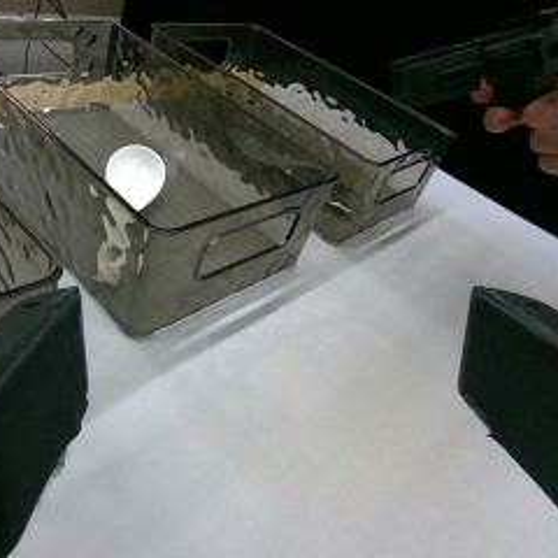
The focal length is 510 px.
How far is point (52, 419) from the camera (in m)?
0.086
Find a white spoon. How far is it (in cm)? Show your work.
Position in the image: (136, 175)
Endpoints: (115, 151), (158, 194)
Size in pixels = √((158 - 115)² + (194 - 151)²) = 61 px
Physical size ≈ 4.6 cm
Distance = focal length × physical size / size in pixels = 510 × 4.6 / 61 = 38.5 cm
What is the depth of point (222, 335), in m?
0.298
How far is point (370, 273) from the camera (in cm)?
39.0
